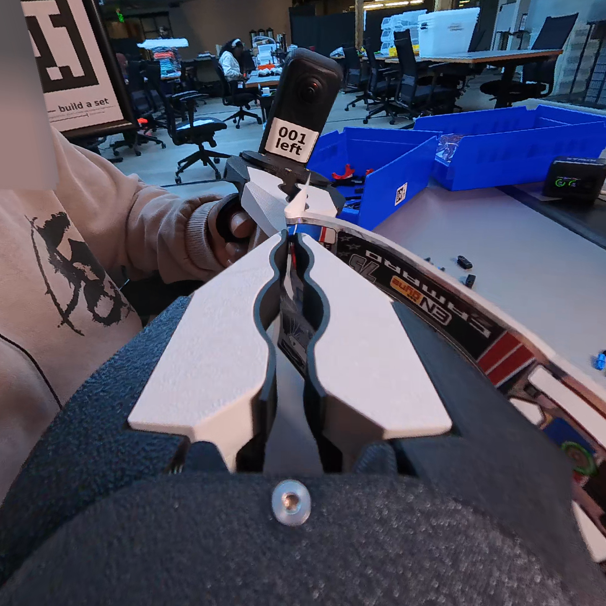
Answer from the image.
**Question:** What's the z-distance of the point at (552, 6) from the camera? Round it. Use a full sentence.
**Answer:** In this image, the depth of the point at (552, 6) is roughly 415 cm.

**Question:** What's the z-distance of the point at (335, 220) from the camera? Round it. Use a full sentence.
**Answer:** In this image, the depth of the point at (335, 220) is roughly 15 cm.

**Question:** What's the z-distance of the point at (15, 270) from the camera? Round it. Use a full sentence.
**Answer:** In this image, the depth of the point at (15, 270) is roughly 24 cm.

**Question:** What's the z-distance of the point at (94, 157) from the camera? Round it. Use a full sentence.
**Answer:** In this image, the depth of the point at (94, 157) is roughly 38 cm.

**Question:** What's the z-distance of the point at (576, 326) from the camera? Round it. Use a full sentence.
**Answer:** In this image, the depth of the point at (576, 326) is roughly 34 cm.

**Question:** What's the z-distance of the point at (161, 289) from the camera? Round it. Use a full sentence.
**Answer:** In this image, the depth of the point at (161, 289) is roughly 41 cm.

